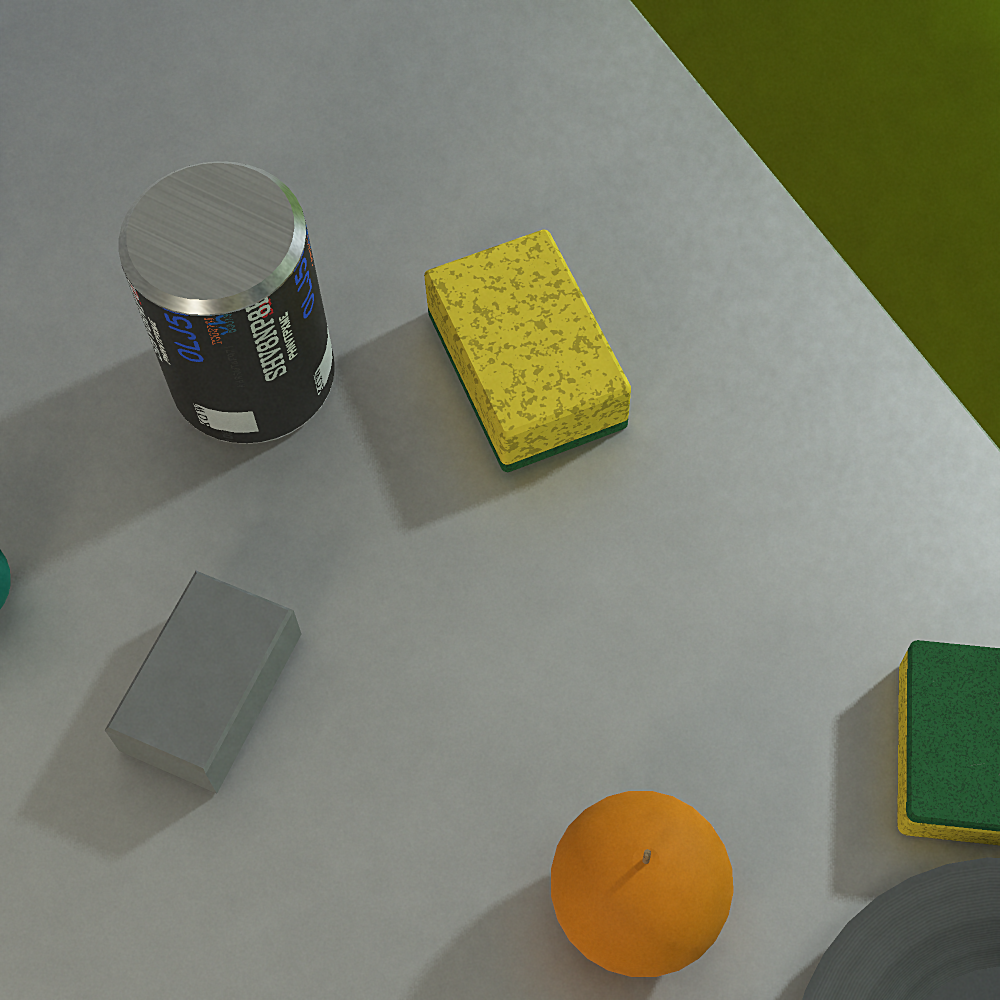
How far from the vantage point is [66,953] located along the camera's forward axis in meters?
0.633

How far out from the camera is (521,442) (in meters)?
0.704

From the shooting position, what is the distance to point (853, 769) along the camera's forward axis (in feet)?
2.161

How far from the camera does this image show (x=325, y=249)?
780 mm

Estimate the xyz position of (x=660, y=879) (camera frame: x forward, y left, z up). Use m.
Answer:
(0.579, -0.056, -0.132)

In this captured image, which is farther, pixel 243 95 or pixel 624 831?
pixel 243 95

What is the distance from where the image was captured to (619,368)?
70.8 centimetres

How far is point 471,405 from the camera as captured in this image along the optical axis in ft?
2.421

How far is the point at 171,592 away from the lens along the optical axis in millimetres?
701

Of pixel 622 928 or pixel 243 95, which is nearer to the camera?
pixel 622 928

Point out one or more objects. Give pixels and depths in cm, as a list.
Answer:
- sponge (527, 350): 71.2 cm
- can (230, 299): 63.7 cm

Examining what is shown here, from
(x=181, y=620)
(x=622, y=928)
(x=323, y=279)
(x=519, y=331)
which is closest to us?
(x=622, y=928)

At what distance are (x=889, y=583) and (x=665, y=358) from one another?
0.468ft

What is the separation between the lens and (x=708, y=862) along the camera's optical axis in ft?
1.929

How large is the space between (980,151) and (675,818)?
26.93 inches

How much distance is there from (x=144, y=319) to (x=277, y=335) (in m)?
0.055

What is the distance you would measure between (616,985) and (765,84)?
35.81 inches

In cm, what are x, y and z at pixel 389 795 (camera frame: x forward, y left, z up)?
(65.8, 4.4, -11.7)
